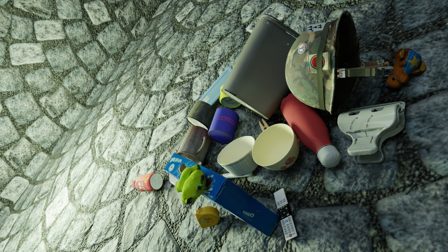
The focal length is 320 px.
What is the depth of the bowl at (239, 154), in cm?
86.3
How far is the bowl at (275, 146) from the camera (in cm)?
78.5
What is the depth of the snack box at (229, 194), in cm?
75.9
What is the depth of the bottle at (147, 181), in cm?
115.5
